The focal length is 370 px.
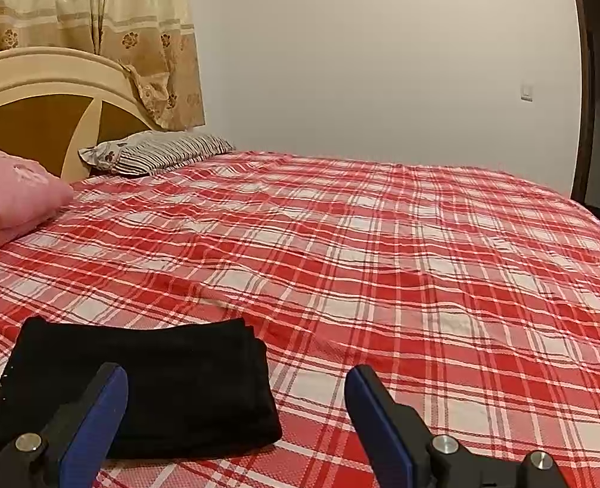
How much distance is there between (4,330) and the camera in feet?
1.219

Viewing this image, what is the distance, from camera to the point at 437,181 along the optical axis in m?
1.212

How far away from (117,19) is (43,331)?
159.8 centimetres

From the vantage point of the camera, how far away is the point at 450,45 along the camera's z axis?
1897 mm

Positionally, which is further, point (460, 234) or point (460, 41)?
point (460, 41)

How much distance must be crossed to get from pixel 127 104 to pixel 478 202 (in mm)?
1416

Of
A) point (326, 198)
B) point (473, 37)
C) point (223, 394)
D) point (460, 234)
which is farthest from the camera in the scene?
point (473, 37)

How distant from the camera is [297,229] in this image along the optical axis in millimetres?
729

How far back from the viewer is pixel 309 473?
0.260 m

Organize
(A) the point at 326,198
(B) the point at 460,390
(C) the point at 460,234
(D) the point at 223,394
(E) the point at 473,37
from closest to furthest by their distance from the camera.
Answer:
(D) the point at 223,394, (B) the point at 460,390, (C) the point at 460,234, (A) the point at 326,198, (E) the point at 473,37

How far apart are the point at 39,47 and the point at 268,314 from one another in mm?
1235

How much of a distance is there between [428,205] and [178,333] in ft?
2.525

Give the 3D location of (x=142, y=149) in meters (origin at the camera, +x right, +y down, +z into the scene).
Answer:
(-0.575, -0.366, 1.248)

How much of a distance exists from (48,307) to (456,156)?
2.277m

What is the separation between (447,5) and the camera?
179.7 cm

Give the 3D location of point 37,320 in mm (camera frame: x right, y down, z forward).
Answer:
(-294, 84, 328)

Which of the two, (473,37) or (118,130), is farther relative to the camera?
(473,37)

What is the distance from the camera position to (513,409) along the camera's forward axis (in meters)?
0.310

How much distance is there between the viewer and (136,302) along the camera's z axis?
475 mm

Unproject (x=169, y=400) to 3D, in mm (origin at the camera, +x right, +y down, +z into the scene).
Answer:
(-112, 139, 288)

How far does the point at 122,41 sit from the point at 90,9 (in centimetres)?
26.2

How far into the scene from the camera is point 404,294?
53.2cm

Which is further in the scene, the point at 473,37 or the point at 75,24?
the point at 473,37
